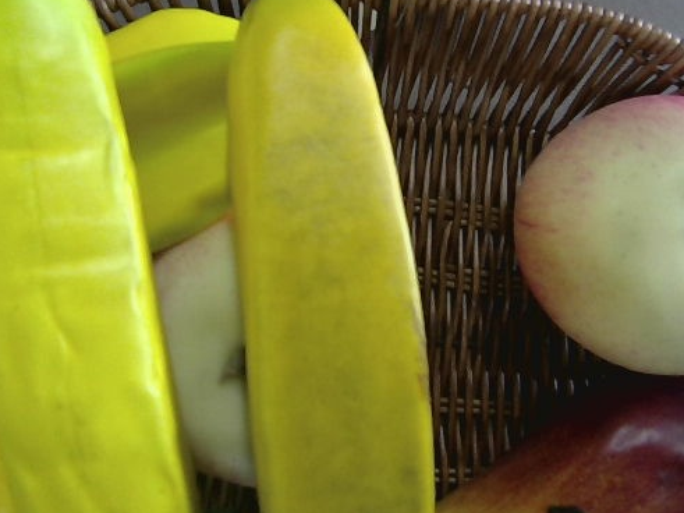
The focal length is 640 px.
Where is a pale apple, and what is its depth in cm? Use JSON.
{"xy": [197, 269], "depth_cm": 16.0}
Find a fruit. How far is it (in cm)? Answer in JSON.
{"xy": [645, 205], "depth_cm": 16.7}
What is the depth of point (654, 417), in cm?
18.7
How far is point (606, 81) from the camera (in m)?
0.22
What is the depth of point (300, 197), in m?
0.13
